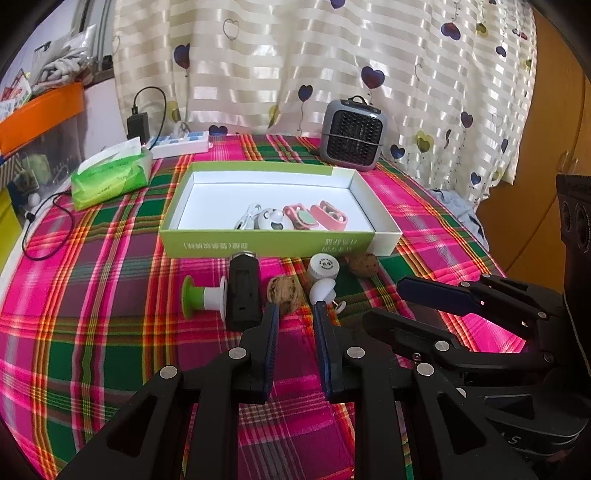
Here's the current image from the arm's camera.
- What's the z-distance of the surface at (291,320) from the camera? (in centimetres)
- 17.4 centimetres from the camera.
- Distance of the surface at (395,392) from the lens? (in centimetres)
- Its depth is about 6.2 centimetres.
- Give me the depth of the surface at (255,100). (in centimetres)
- 43.2 centimetres from the camera.
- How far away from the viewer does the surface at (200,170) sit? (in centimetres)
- 27.9 centimetres or so.
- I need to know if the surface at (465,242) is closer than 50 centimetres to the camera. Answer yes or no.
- yes
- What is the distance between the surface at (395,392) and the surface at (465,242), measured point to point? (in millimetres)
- Roughly 355 millimetres in a straight line.
